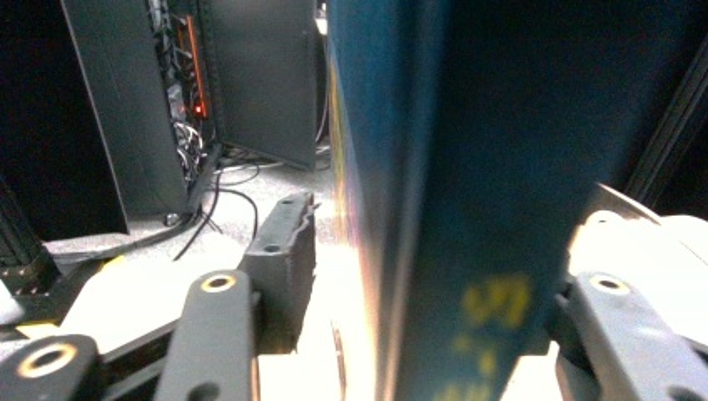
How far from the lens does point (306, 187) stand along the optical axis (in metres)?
1.781

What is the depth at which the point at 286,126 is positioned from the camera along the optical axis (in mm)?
1646

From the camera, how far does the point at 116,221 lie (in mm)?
1182

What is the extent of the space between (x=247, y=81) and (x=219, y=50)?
0.630 feet

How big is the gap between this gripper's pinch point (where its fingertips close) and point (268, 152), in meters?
1.769

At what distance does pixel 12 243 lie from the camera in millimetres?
1020

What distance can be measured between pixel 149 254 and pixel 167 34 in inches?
37.07

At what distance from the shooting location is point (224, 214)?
1.571 metres

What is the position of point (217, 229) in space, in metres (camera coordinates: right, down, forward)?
(-0.561, 0.116, 1.480)

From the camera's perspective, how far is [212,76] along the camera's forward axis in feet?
5.587

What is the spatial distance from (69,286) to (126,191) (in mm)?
374

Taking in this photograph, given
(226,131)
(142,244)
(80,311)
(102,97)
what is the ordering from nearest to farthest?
(80,311) < (102,97) < (142,244) < (226,131)

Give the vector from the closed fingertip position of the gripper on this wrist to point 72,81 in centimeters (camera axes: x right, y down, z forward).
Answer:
(-74.9, -32.2, 82.6)

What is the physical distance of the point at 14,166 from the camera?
3.307 ft

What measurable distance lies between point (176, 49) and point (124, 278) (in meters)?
1.516

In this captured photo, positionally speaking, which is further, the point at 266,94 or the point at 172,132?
the point at 266,94

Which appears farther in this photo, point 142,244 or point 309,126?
point 309,126

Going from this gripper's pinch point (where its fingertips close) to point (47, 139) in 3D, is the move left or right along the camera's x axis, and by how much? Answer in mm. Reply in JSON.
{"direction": "left", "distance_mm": 861}

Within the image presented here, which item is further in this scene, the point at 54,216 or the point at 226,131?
the point at 226,131

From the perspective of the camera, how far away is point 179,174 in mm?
1372

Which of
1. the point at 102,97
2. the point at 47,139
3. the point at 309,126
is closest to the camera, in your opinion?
the point at 47,139

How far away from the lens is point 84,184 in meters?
1.089

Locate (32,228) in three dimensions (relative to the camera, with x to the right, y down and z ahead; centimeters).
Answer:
(-97.1, 8.0, 108.1)

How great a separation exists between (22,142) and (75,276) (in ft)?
1.499

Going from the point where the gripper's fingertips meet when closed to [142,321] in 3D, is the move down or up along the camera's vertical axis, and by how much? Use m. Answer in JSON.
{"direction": "down", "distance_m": 0.105}

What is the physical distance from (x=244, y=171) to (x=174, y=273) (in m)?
1.561

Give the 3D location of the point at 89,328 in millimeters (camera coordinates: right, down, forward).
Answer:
(-243, 116, 329)
